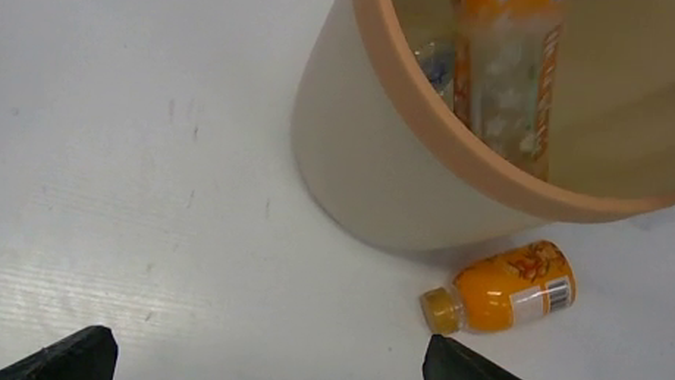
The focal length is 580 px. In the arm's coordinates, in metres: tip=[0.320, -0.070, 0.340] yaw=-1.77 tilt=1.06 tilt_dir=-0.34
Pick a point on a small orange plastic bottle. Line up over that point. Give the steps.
Small orange plastic bottle: at (503, 289)
Spot straight below the gripper: (184, 359)
Gap right in the image ~ 0.243 m
Gap up in the image ~ 0.056 m
Image right, in the arm's axes = (cos(yaw), sin(yaw)) = (cos(-1.77), sin(-1.77)) = (-0.198, -0.980)
Image up, in the arm's axes = (-sin(yaw), cos(yaw)) = (0.980, -0.198)
Move = gap right * image right + gap up * image up = 0.243 * (-0.198, -0.980) + 0.056 * (0.980, -0.198) = (0.007, -0.249) m
Goal = tip + move = (0.320, -0.070) + (0.007, -0.249) = (0.327, -0.319) m
Distance to move = sqrt(0.007**2 + (-0.249)**2) = 0.249 m
Lined up already (within 0.02 m)? 0.249 >= 0.02, so no
